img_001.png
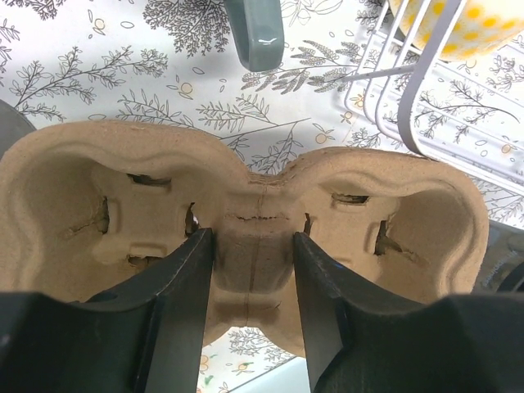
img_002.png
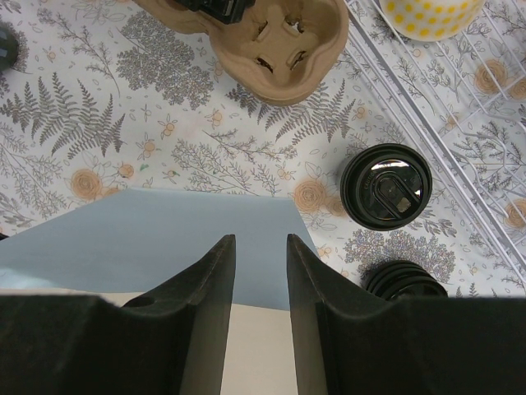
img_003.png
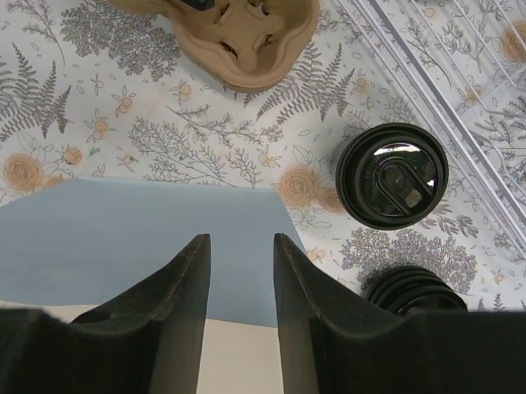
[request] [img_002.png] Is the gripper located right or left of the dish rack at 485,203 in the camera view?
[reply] left
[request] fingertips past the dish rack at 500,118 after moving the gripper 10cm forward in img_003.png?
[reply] no
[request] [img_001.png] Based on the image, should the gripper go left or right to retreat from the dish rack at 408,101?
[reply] left
